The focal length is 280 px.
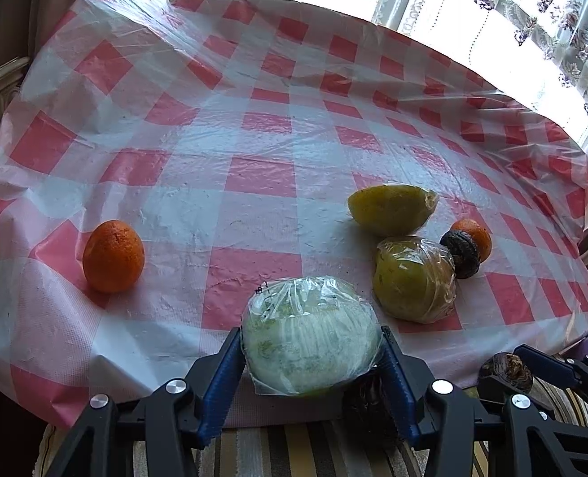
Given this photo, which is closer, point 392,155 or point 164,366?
point 164,366

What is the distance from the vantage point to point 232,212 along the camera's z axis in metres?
0.19

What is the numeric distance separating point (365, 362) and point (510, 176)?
1.974ft

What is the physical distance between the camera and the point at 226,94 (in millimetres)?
351

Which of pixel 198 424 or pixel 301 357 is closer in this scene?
pixel 198 424

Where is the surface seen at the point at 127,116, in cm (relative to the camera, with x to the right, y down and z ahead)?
(-18.3, -13.7, 24.2)

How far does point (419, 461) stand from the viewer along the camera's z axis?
84 millimetres

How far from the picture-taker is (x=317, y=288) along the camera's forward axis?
12.5cm

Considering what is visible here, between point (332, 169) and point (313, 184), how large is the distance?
38 mm

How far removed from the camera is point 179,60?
291 mm

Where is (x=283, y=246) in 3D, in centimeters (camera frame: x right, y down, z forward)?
(-0.7, 0.5, 18.0)

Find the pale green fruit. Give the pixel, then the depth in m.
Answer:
(309,342), 0.101 m

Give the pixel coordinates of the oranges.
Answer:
(113, 256)

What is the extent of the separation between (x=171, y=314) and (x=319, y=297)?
79mm

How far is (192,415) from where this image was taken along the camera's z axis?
63mm

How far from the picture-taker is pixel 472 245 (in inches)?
6.76

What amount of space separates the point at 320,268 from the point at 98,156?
0.23 m

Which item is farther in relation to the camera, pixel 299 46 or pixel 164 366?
pixel 299 46

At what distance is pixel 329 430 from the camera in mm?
103
